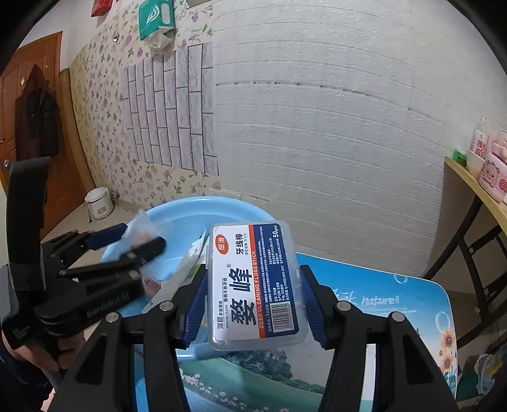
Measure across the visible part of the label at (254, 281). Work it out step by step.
True size ≈ 4.3 cm
Opposite edges: (212, 284), (290, 279)
Apparent size = √((290 − 212)² + (284 − 279)²) = 78 px
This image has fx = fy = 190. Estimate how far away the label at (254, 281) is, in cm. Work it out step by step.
Distance from the camera = focal length × true size ÷ apparent size = 190 × 4.3 ÷ 78 = 10.5 cm
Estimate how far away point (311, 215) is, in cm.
78.6
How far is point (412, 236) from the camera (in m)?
0.626
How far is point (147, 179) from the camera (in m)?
1.082
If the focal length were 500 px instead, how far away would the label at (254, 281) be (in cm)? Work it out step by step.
Distance from the camera = focal length × true size ÷ apparent size = 500 × 4.3 ÷ 78 = 27.6 cm
